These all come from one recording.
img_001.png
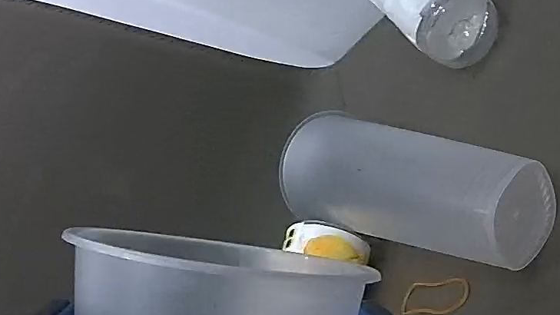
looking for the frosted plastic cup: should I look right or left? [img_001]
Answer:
Right
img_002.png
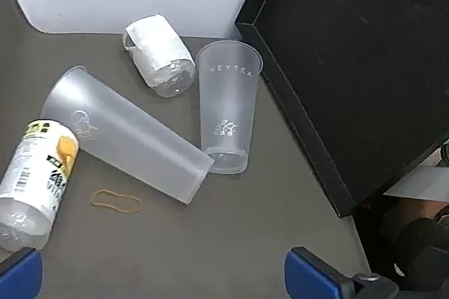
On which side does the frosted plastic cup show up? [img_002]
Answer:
Left
